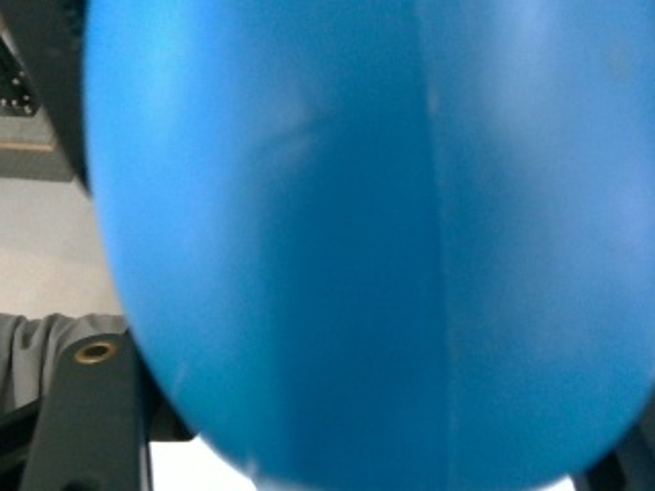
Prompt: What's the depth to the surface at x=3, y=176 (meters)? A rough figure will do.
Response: 1.24 meters from the camera.

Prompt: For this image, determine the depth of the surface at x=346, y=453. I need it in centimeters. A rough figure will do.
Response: Close to 6 centimeters.

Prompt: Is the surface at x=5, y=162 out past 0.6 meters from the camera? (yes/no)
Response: Yes

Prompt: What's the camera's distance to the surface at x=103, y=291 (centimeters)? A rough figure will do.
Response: 103 centimeters, roughly.

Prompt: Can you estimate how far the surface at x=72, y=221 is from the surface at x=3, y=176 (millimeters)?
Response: Roughly 319 millimeters.

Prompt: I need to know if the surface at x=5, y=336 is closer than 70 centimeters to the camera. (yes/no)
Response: Yes

